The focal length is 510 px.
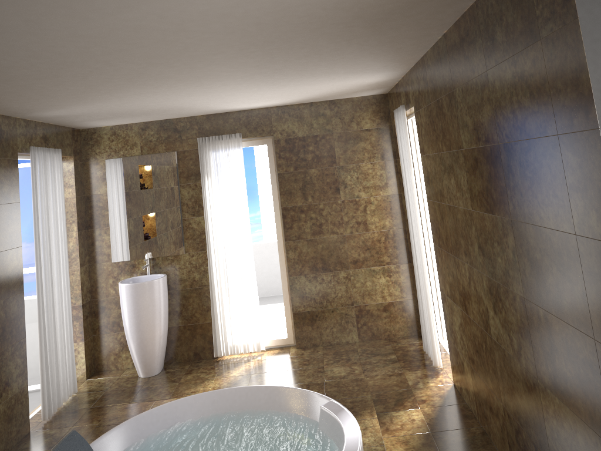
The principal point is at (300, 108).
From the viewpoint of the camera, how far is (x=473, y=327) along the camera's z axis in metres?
3.23

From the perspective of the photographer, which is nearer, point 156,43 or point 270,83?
point 156,43

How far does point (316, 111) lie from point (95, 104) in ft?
7.43

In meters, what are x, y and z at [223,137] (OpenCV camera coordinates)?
(-0.82, 0.31, 5.41)

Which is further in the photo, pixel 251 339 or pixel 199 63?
pixel 251 339

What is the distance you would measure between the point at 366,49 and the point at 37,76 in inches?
79.4

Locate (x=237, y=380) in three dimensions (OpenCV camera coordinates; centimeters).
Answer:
(-56, 242, 452)

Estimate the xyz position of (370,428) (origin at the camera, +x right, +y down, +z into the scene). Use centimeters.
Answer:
(44, 201, 319)

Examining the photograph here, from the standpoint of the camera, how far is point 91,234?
17.5 ft

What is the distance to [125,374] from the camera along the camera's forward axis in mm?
4989

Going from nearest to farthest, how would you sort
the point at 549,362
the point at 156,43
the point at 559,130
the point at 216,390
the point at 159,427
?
the point at 559,130, the point at 549,362, the point at 156,43, the point at 159,427, the point at 216,390

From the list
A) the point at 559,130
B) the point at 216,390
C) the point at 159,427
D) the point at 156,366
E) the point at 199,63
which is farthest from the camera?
the point at 156,366

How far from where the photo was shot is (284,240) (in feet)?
17.4

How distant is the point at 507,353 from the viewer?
104 inches

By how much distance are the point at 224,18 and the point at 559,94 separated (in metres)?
1.43

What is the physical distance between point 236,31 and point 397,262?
3.58m

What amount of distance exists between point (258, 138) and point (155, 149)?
1110 mm

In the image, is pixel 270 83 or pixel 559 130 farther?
pixel 270 83

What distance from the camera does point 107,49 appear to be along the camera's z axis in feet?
8.61

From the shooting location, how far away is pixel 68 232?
5.16 meters

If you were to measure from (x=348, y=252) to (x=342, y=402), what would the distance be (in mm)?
1785

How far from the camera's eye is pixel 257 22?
246 cm

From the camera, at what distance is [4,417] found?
370 centimetres
